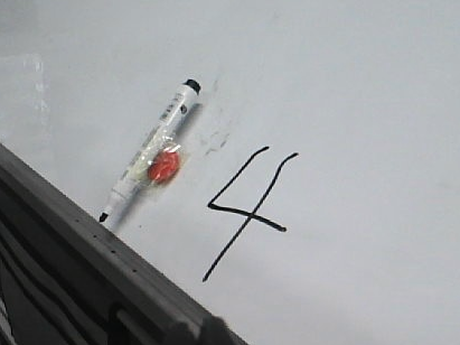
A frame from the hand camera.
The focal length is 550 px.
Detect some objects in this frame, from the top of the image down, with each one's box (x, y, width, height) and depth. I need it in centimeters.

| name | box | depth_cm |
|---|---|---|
| white marker pen | [98, 80, 102, 143] | 42.4 |
| red candy | [148, 150, 32, 34] | 41.6 |

